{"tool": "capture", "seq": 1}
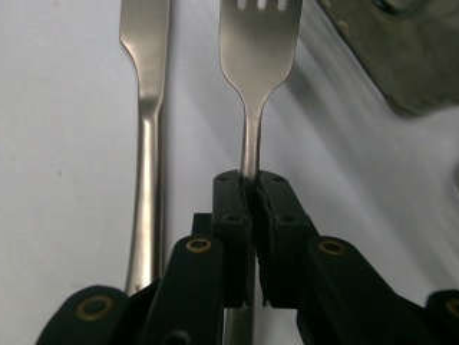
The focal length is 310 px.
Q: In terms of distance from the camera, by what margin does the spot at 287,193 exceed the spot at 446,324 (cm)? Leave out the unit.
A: 3
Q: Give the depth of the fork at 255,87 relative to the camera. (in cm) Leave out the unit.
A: 9
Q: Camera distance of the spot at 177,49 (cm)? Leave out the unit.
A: 13
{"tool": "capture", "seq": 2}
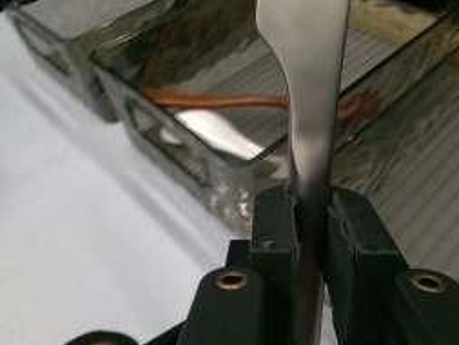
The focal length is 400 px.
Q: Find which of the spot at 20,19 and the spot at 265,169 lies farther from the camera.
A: spot at 20,19
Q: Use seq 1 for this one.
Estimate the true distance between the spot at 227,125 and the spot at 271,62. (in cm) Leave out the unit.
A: 5
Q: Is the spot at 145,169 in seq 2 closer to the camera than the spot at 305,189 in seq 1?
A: no
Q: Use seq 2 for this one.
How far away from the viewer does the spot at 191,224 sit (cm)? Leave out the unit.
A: 26
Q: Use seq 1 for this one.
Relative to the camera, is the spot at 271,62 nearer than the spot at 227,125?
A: yes
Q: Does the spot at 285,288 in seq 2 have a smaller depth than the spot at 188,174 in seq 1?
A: yes
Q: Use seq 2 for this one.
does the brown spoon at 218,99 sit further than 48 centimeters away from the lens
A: no
